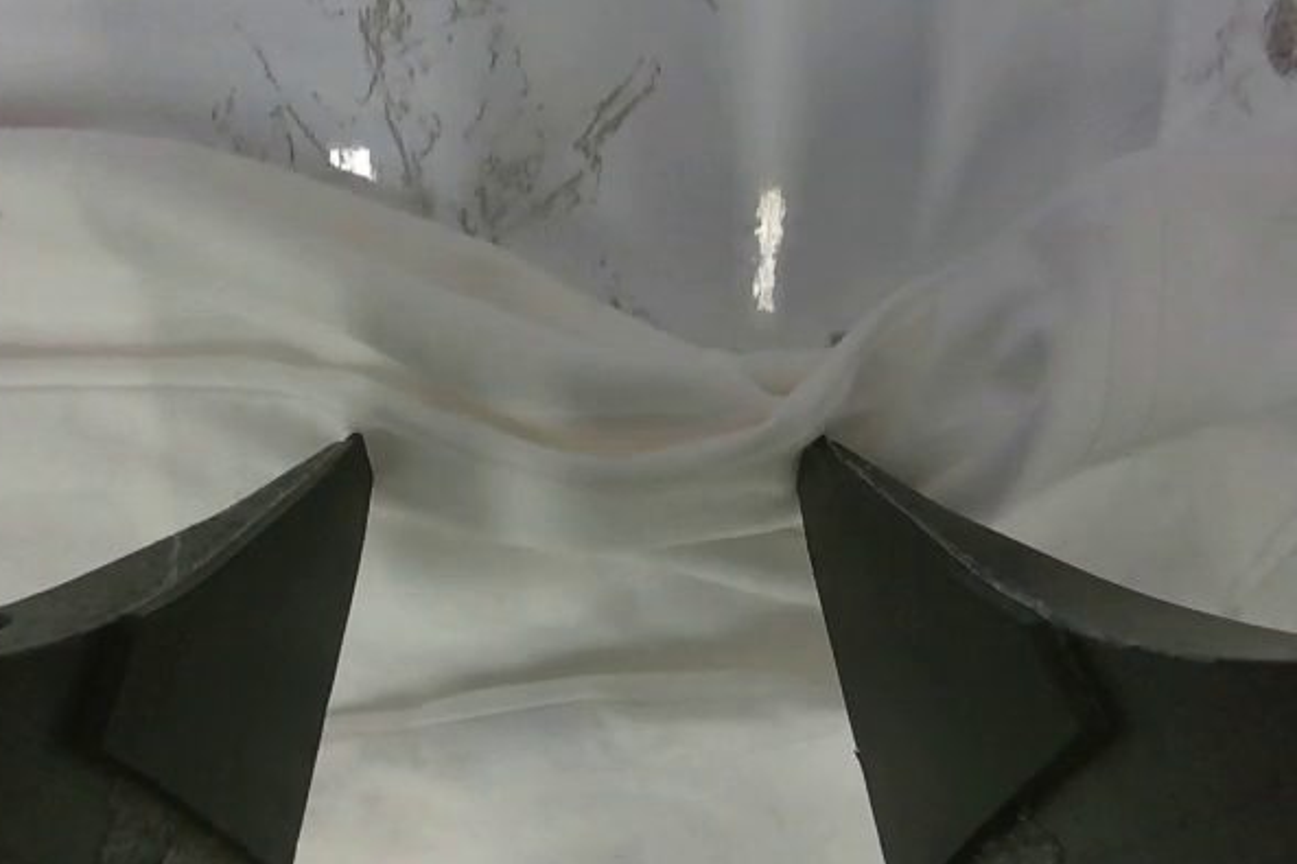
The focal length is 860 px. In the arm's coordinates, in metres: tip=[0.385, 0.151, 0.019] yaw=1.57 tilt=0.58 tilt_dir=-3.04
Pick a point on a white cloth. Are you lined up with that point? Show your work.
White cloth: pixel (589, 676)
Where the gripper would land: (582, 468)
Error right in the image: about 0.000 m
Error up in the image: about -0.048 m
Image right, in the arm's axes = (cos(yaw), sin(yaw)) = (cos(1.57), sin(1.57)) = (0.001, 1.000)
Image up, in the arm's axes = (-sin(yaw), cos(yaw)) = (-1.000, 0.001)
Move = error right * image right + error up * image up = 0.000 * (0.001, 1.000) + (-0.048) * (-1.000, 0.001) = (0.048, 0.000) m
Target = tip + move = (0.385, 0.151) + (0.048, 0.000) = (0.433, 0.151) m
Distance to move = sqrt(0.048^2 + 0.000^2) = 0.048 m
Lined up (within 0.02 m)? 0.048 >= 0.02, so no
